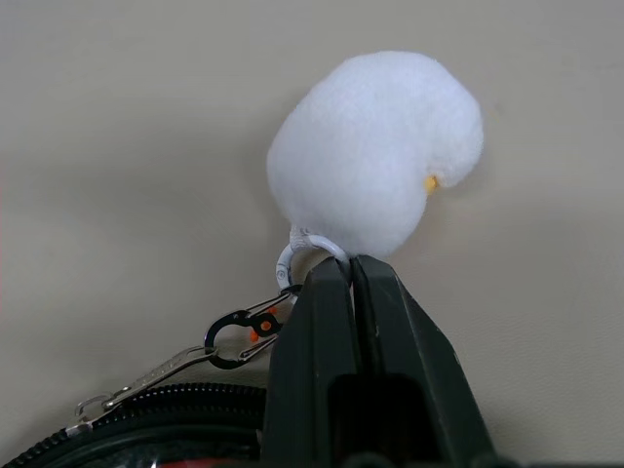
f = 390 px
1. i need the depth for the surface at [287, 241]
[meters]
0.118 meters
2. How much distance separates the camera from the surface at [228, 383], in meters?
0.107 meters
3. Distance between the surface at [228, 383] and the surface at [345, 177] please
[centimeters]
6.6 centimeters
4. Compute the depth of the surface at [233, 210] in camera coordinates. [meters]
0.129 meters
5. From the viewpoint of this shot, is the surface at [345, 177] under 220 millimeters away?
yes
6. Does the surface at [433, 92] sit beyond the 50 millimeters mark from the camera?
yes
